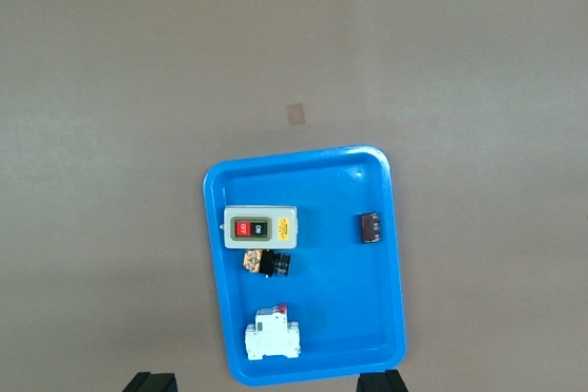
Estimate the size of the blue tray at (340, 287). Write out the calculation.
Actual size ≈ 33.1 cm
Opposite edges: (293, 153), (319, 377)
Size in the image = sqrt((319 - 293)^2 + (377 - 153)^2) = 226 px
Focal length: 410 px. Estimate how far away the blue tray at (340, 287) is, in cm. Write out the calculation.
Depth = focal length * actual size / size in the image = 410 * 33.1 / 226 = 60.0 cm
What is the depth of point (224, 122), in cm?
59.1
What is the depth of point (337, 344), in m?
0.633
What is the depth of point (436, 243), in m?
0.614
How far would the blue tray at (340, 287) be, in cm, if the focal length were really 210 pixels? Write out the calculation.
Depth = focal length * actual size / size in the image = 210 * 33.1 / 226 = 30.8 cm
